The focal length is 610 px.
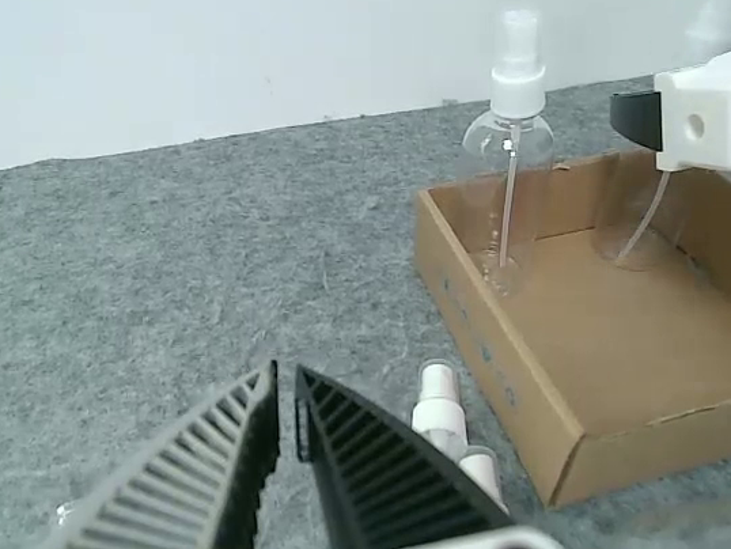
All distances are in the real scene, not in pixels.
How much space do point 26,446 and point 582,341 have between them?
33.2 cm

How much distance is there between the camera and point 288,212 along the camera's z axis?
19.42 inches

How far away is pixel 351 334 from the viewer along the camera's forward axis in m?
0.403

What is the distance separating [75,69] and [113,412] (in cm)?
34.1

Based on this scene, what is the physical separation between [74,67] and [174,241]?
205mm

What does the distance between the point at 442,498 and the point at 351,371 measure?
0.290 m

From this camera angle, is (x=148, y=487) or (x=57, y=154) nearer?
(x=148, y=487)

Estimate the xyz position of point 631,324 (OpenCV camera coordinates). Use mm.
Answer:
(165, 31, 389)

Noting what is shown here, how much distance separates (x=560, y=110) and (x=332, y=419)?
21.98 inches

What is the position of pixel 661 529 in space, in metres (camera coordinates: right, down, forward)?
(0.133, 0.115, 0.282)

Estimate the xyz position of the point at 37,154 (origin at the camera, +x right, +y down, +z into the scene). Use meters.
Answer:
(-0.318, -0.117, 0.588)

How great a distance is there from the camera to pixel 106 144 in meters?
0.594

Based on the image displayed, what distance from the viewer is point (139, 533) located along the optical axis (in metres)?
0.083

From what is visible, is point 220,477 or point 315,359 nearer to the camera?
point 220,477

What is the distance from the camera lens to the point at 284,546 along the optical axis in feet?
0.951

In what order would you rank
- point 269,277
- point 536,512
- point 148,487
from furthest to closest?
point 269,277 > point 536,512 > point 148,487

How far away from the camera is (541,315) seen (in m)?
0.399

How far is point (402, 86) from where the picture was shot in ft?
2.017

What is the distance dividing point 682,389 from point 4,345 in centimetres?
41.9

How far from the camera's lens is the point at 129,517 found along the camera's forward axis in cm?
8.6

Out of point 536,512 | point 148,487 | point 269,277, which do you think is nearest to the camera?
point 148,487

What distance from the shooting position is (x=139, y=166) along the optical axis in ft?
1.800

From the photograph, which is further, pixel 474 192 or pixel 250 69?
pixel 250 69
